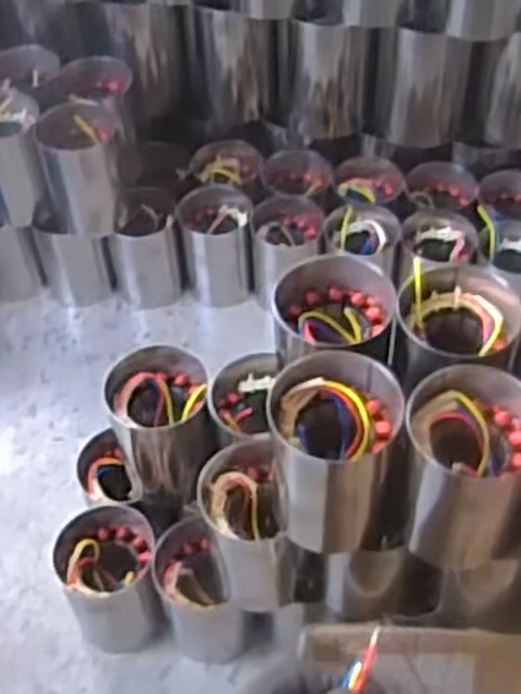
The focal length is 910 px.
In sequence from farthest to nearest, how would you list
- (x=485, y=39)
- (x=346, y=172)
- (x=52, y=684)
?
1. (x=346, y=172)
2. (x=485, y=39)
3. (x=52, y=684)

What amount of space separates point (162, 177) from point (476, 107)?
0.411 metres

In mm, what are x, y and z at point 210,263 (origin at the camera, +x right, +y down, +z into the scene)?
(-61, -104, 1138)

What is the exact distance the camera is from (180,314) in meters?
1.186

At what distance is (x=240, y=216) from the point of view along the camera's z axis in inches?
44.00

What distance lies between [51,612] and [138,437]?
0.247 meters

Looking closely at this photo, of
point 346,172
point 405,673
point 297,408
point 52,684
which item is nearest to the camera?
point 297,408

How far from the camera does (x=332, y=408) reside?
0.668 meters

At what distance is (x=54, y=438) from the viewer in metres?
1.055

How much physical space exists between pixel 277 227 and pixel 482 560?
0.552 m

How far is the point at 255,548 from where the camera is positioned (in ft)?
2.441

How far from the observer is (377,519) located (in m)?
0.681

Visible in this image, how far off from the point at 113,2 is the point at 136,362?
0.506 meters

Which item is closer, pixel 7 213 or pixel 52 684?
pixel 52 684

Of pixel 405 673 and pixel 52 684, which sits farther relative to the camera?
pixel 52 684

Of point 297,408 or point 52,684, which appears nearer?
point 297,408

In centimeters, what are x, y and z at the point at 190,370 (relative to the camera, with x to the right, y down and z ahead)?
(-6.3, 2.1, 82.7)

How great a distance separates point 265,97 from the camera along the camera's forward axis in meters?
1.151

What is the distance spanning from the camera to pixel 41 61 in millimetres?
1109

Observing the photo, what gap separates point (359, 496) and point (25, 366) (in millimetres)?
592

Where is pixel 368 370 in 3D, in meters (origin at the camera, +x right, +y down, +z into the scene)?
(0.077, 0.017, 0.647)

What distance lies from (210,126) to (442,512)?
27.72 inches

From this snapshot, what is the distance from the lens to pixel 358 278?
699mm
